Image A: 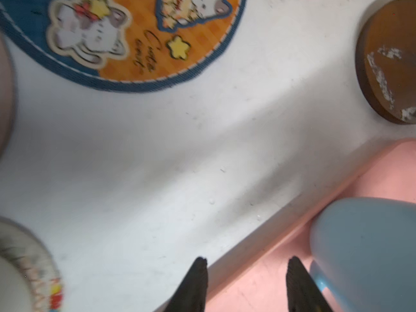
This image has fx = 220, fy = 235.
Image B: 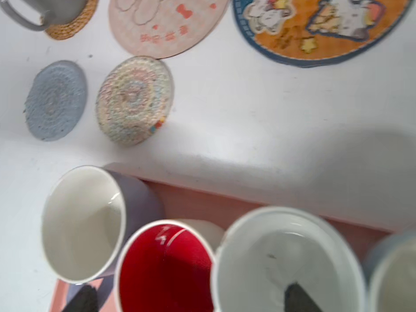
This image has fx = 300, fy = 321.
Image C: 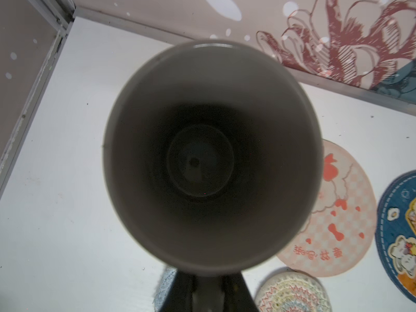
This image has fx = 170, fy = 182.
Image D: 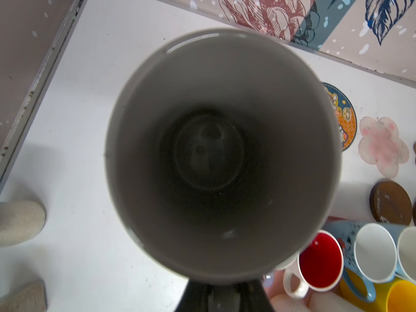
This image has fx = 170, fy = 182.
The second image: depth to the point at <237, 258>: 20 centimeters
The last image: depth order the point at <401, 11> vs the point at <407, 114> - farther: The point at <407, 114>
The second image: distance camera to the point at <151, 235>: 24 centimeters
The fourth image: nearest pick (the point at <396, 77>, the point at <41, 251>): The point at <41, 251>
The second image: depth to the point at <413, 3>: 28 centimeters
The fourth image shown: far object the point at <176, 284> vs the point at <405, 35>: The point at <405, 35>
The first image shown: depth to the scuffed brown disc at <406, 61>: 16 centimeters
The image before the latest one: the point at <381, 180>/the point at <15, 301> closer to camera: The point at <15, 301>
